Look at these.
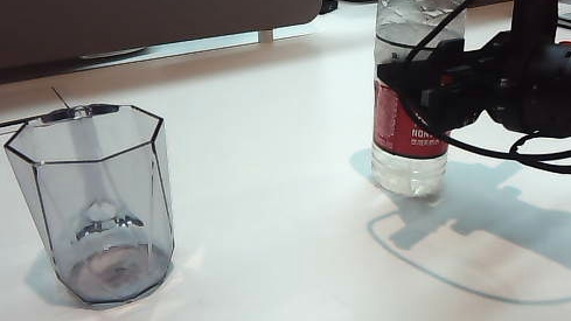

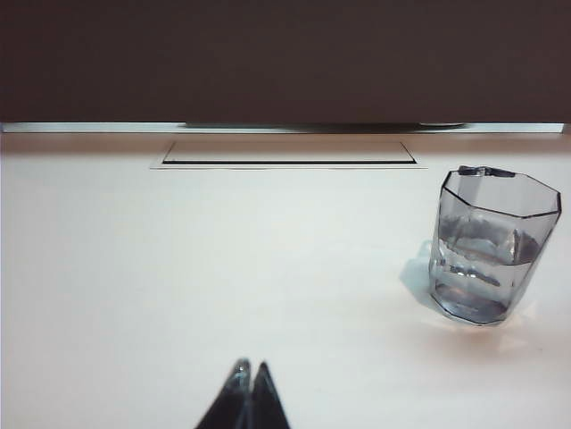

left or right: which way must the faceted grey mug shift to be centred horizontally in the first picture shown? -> right
